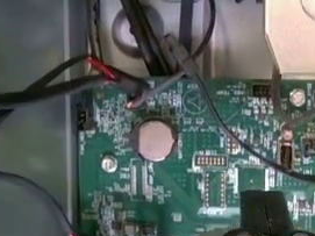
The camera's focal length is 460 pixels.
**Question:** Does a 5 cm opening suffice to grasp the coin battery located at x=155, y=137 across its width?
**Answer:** Yes.

